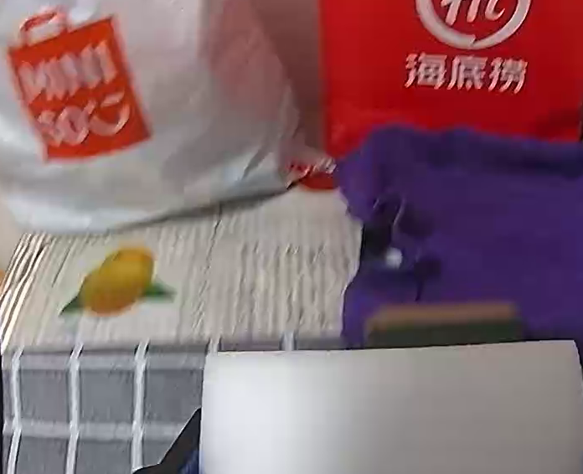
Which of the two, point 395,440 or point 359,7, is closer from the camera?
point 395,440

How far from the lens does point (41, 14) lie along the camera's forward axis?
25.8cm

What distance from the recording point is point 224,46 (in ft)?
1.022

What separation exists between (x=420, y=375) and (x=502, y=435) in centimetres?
2.0

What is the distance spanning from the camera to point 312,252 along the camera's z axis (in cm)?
36.4

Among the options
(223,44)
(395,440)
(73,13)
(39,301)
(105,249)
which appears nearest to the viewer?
(395,440)

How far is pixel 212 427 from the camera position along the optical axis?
0.317 feet

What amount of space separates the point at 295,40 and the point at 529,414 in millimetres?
436

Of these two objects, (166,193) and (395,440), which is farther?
(166,193)

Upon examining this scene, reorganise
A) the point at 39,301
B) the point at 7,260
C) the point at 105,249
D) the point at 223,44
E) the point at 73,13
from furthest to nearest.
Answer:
the point at 7,260 → the point at 105,249 → the point at 39,301 → the point at 223,44 → the point at 73,13

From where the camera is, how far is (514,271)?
324 mm

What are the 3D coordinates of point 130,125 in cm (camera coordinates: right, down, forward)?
(-10.4, -7.1, 31.2)

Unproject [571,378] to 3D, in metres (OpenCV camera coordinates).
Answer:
(0.055, 0.028, 0.088)

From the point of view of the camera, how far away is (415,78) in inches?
15.06

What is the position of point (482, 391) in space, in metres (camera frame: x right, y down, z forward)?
(0.036, 0.030, 0.091)

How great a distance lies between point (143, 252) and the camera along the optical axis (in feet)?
1.234

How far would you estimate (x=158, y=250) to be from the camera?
376mm

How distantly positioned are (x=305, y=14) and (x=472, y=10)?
0.559 feet

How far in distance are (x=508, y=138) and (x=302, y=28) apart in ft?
0.706

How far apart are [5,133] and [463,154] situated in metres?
0.355

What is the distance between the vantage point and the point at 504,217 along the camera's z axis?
36.6 cm

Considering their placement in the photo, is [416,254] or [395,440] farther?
[416,254]
